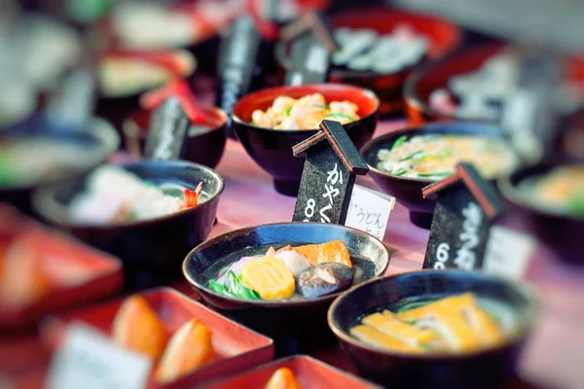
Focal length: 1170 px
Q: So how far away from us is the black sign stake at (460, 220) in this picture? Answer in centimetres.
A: Approximately 94.8 cm
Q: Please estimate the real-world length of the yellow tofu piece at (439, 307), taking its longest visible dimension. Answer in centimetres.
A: Approximately 6.1 cm
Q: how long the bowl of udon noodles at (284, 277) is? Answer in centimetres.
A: Approximately 17.2 cm
